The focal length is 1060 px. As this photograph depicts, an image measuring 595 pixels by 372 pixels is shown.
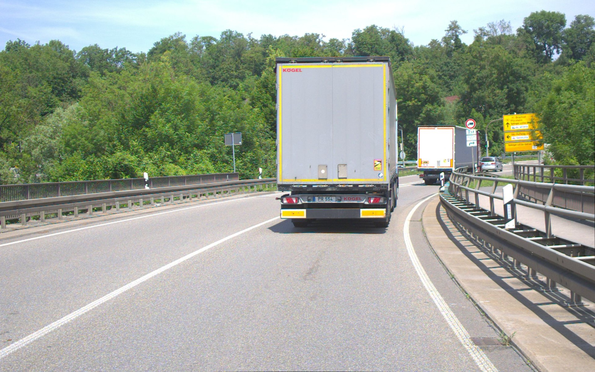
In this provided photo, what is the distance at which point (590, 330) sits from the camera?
936 cm

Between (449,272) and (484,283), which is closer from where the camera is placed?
(484,283)

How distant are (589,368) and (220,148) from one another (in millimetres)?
49620

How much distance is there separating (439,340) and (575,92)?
153ft

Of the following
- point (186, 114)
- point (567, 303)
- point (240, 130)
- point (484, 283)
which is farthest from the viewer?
point (240, 130)

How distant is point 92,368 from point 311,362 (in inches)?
66.6

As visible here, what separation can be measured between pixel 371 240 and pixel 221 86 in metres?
40.4

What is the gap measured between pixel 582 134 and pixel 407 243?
37010 millimetres

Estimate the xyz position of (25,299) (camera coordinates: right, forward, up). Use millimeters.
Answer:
(-3108, 12204, -1340)

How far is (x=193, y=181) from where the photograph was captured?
148ft

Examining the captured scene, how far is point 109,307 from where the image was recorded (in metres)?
11.5

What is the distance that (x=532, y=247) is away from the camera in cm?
1142

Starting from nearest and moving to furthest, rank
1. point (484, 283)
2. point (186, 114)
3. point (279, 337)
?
point (279, 337) < point (484, 283) < point (186, 114)

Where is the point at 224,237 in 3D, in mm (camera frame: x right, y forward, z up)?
(-1484, 22204, -1153)

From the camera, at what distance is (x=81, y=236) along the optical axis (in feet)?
74.0

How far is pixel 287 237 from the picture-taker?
22.7m

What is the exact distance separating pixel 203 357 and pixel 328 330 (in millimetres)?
1716

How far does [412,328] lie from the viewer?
10309 mm

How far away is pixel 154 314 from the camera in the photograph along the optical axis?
11.1m

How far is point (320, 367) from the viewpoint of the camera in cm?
825

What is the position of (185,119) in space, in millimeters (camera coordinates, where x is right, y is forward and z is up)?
(-5758, 55723, 3281)

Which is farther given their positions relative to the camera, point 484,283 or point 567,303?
point 484,283

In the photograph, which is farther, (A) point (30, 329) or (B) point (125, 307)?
(B) point (125, 307)
